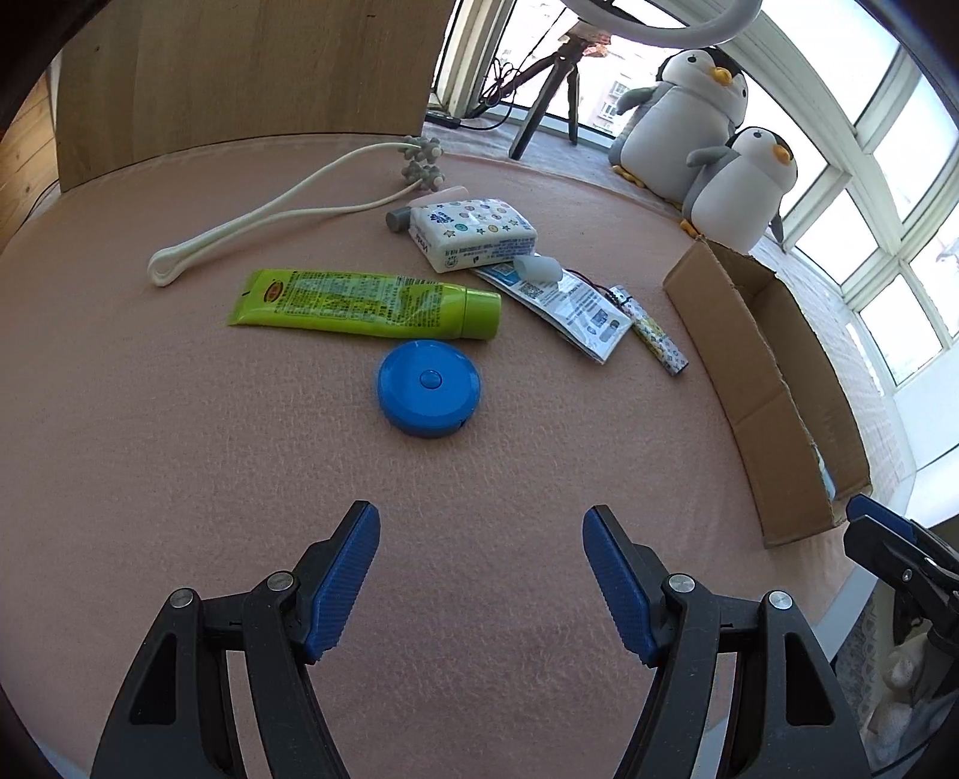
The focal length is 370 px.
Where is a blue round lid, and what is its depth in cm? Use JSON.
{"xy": [427, 385], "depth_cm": 17.2}
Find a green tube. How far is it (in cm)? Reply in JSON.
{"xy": [364, 304], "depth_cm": 18.8}
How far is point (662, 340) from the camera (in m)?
0.247
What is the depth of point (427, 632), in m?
0.132
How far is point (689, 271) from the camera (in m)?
0.267
